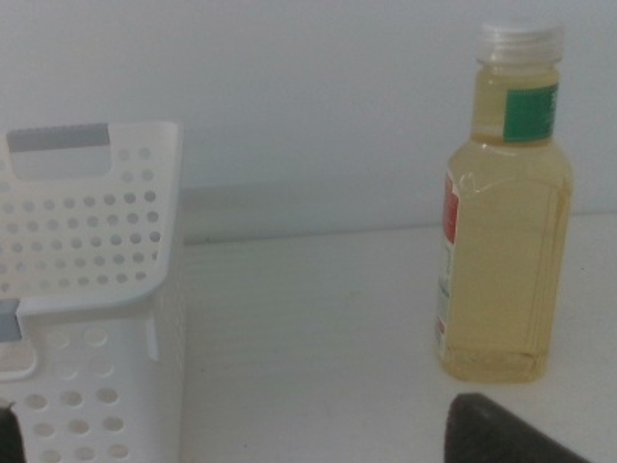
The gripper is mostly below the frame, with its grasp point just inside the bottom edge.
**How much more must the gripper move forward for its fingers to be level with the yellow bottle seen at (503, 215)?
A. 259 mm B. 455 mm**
A

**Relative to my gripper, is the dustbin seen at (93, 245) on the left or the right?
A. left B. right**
A

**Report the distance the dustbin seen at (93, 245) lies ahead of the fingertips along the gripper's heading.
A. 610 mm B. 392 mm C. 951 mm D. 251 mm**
B

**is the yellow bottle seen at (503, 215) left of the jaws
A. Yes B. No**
B

